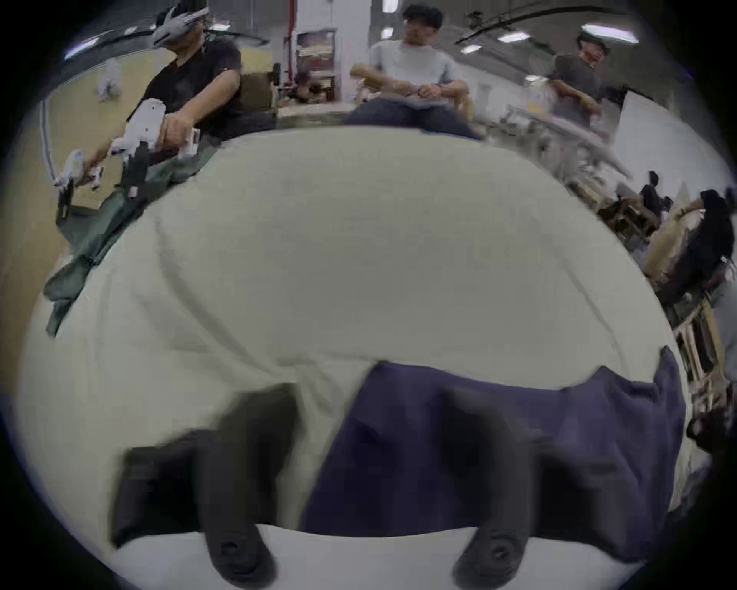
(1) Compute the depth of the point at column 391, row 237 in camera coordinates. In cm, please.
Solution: 19.7 centimetres
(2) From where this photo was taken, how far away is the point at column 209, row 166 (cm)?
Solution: 35.7 centimetres
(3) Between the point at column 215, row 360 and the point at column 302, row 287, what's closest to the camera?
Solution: The point at column 215, row 360
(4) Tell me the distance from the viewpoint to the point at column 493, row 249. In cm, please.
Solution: 19.9 centimetres
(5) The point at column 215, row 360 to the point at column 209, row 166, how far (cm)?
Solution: 49.6 centimetres
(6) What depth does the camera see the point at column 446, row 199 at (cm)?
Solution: 25.5 centimetres
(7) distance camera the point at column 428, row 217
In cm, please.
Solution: 22.3 centimetres
